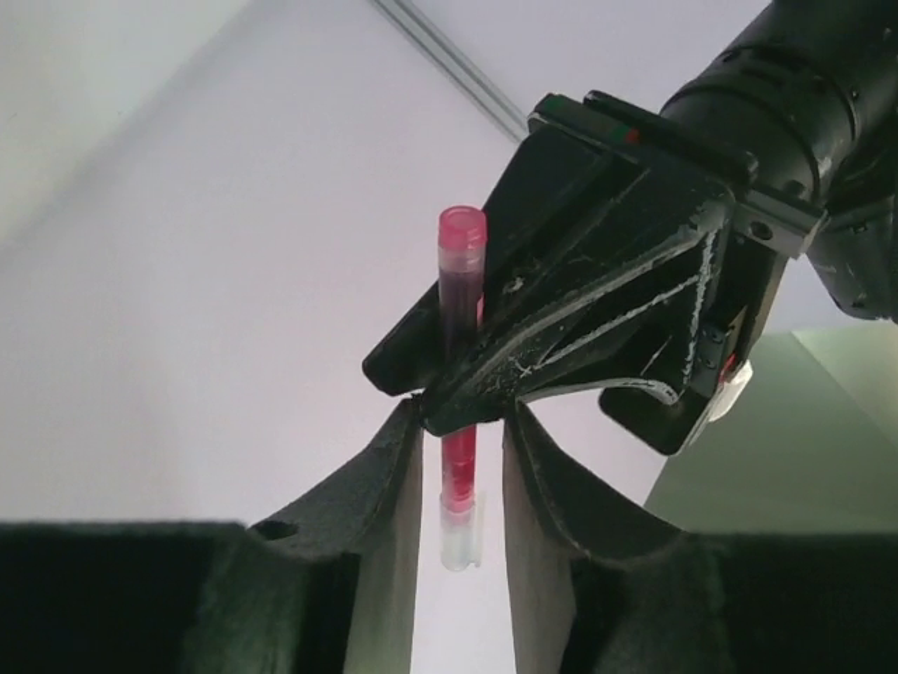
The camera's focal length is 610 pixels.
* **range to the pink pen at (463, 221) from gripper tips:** 5 centimetres
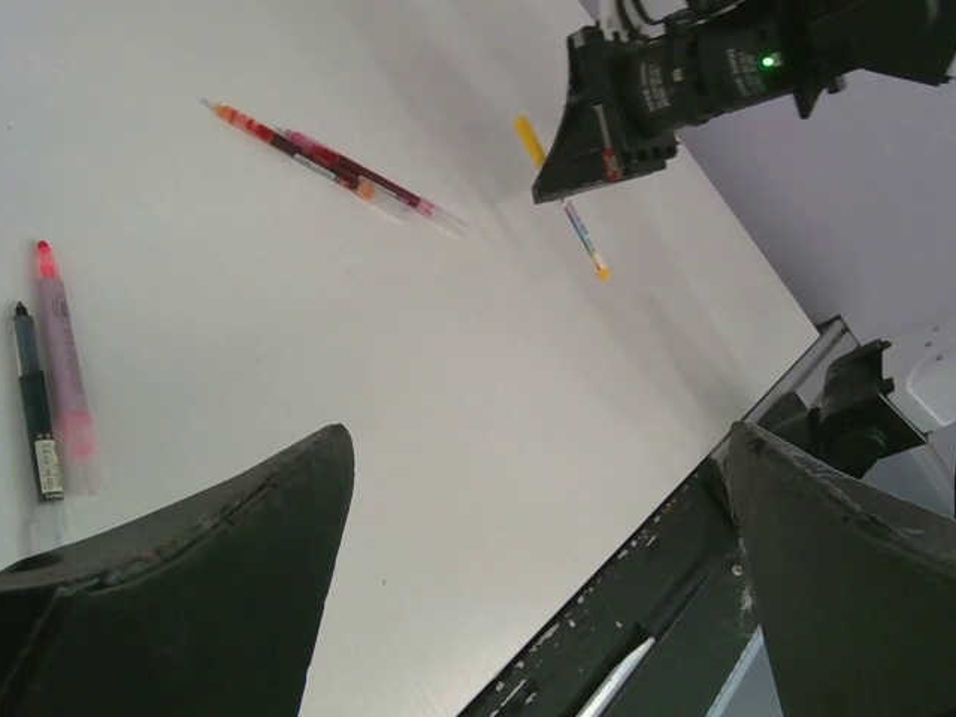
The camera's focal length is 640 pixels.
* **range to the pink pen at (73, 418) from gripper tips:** 28 centimetres
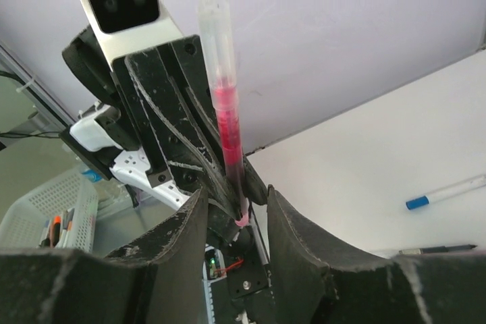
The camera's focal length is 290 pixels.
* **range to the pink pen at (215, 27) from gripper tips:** 8 centimetres
